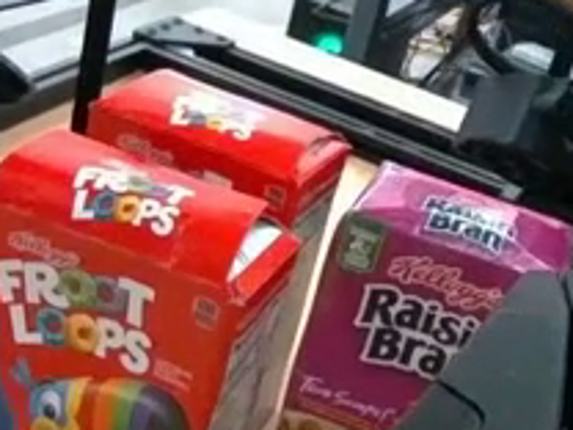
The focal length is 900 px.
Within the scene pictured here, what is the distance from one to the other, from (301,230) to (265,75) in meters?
0.469

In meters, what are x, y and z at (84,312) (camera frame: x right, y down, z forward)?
(-0.049, 0.024, 0.244)

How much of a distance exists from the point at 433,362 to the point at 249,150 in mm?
87

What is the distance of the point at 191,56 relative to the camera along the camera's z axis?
748 millimetres

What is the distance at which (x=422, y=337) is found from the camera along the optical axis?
10.87 inches

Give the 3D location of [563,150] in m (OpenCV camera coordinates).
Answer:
(0.111, -0.026, 0.347)

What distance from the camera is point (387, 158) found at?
690 mm

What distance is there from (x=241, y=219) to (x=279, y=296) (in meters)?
0.032

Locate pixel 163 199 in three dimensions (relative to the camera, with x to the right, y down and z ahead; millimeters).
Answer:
(-29, -4, 237)

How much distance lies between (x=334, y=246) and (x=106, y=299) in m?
0.071

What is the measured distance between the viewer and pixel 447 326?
0.271 metres

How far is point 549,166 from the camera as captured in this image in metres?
0.348

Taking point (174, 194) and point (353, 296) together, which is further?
point (353, 296)

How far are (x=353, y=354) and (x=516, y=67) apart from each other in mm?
147

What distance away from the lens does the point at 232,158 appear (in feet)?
0.935

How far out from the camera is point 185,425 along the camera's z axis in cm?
24.5

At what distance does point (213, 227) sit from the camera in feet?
0.764

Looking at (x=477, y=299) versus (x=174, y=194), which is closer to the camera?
(x=174, y=194)

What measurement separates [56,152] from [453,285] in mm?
115

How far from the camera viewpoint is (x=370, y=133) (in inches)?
27.58

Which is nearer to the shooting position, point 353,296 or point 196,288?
point 196,288
